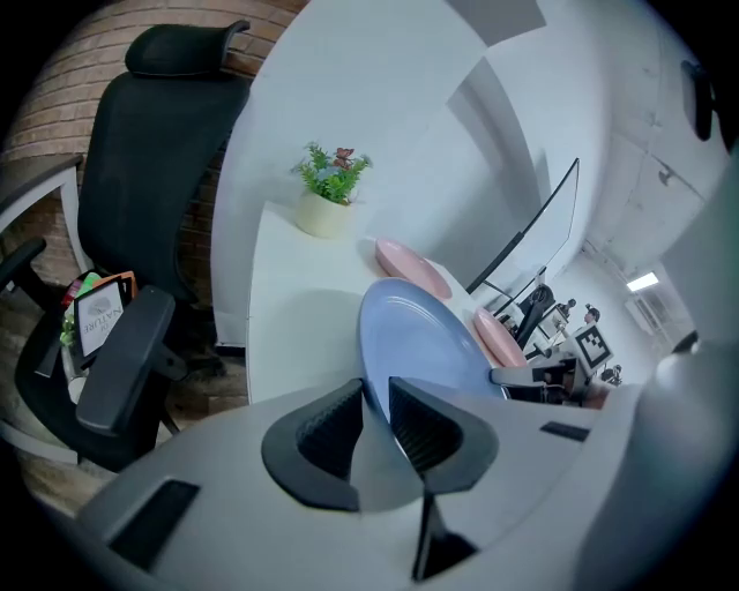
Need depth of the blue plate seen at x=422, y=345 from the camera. 18.7 cm
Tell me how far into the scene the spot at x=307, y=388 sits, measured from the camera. 13.3 cm
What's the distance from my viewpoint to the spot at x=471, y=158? 63.9 cm
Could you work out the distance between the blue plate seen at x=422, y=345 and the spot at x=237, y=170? 49.9 cm
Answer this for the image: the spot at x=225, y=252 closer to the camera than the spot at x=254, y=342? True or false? False
